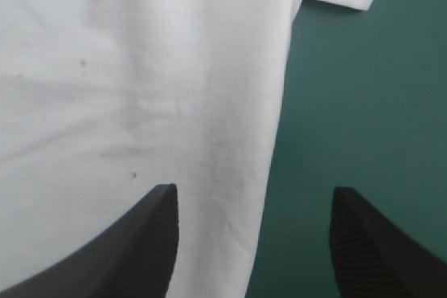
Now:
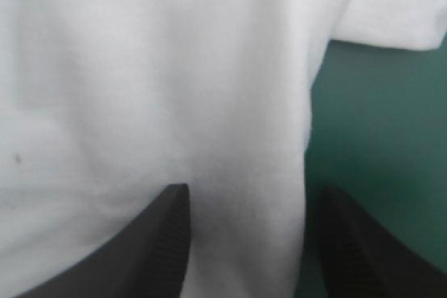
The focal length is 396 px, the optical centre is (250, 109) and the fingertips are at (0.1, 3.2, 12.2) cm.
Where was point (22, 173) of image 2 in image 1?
[85, 74]
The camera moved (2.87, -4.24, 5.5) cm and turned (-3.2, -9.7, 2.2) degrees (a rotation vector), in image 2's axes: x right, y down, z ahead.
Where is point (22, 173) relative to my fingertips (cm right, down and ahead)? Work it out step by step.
In image 1: (85, 74)
Lens distortion: small
With the camera's turn undone = (85, 74) rotated by (3.2, 9.7, -2.2) degrees = (157, 59)
Parallax in x = 157 − 22 = 135 px
Pixels from centre = 157 − 250 = -93 px
Depth = (focal length × move right − pixels from centre × move ahead) / parallax = (396 × 2.87 − (-93) × 5.5) / 135 = (1136.52 − (-511.5)) / 135 = 1648.02 / 135 = 12.2 cm
Right of the camera = (x − centre x) × depth / focal length = (22 − 250) × 12.2 / 396 = -7.0 cm
Down from the camera = (y − centre y) × depth / focal length = (173 − 109) × 12.2 / 396 = 2.0 cm
Offset = (right, down, depth) − fingertips = (-7.0, 2.0, 12.2) − (0.1, 3.2, 12.2) = (-7.1, -1.2, 0.0) cm
Between the fingers? no
